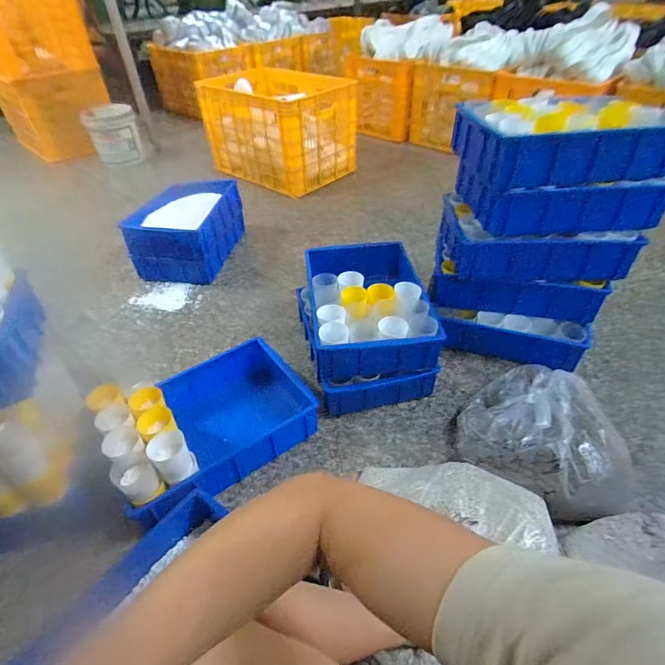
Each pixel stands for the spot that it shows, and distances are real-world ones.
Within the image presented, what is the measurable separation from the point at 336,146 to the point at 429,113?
0.72 m

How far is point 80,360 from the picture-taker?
102.9cm

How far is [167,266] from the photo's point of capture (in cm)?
132.3

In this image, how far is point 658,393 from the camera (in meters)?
1.02

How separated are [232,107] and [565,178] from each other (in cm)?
158.7

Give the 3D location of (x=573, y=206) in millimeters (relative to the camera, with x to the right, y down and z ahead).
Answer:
(525, -275, 884)

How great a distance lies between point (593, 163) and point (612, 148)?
0.148 feet

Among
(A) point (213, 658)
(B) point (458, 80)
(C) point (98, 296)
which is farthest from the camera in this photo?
(B) point (458, 80)

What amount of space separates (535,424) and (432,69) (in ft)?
7.25

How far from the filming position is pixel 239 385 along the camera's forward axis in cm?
94.6

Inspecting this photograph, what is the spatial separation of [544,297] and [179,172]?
193.4 centimetres

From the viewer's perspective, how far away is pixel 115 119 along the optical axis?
2.12 meters

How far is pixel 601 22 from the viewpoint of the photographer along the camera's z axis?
205.3cm

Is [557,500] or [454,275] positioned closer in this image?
[557,500]

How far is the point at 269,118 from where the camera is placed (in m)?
1.76

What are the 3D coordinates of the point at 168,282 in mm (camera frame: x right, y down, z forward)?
(-546, -167, 1350)

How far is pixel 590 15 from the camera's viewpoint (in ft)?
6.69

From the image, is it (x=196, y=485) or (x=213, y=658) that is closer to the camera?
(x=213, y=658)

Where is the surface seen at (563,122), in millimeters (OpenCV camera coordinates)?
(482, -439, 847)

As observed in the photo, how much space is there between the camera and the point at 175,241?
4.214ft

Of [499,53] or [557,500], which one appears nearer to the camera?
[557,500]

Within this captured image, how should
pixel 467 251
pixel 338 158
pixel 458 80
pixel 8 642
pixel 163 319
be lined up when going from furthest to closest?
pixel 458 80
pixel 338 158
pixel 163 319
pixel 467 251
pixel 8 642

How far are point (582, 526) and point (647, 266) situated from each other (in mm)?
1038
